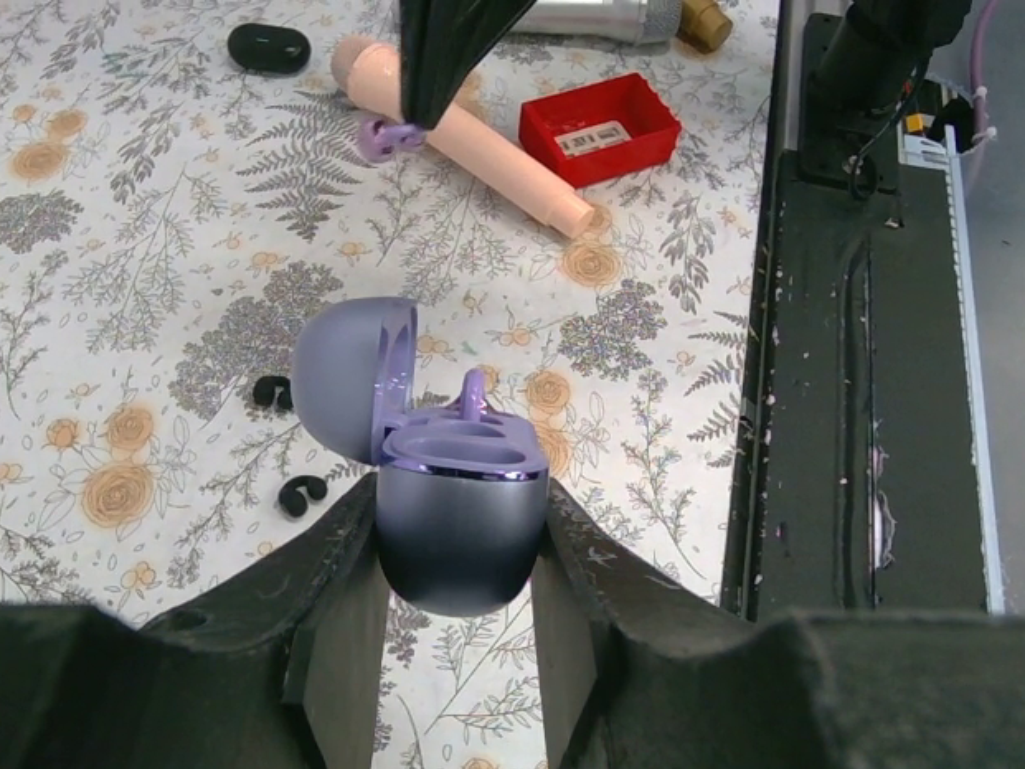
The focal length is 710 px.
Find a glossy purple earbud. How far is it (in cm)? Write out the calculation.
Location: (387, 139)
Endpoints: (358, 141), (423, 141)
Size in the image = 423 - 358 = 65 px
Real size ≈ 2.6 cm
Depth = focal length * real size / size in the image = 710 * 2.6 / 65 = 28.4 cm
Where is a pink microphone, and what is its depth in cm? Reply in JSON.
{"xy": [464, 139], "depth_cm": 49.5}
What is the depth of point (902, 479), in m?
0.404
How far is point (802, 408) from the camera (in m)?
0.429
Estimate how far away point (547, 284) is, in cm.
47.2
